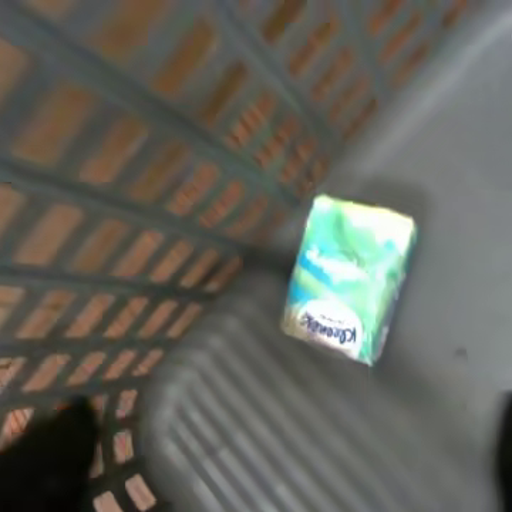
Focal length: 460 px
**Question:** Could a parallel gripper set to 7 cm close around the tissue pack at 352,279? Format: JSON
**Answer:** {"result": true}

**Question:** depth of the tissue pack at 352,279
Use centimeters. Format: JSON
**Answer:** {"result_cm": 22.9}

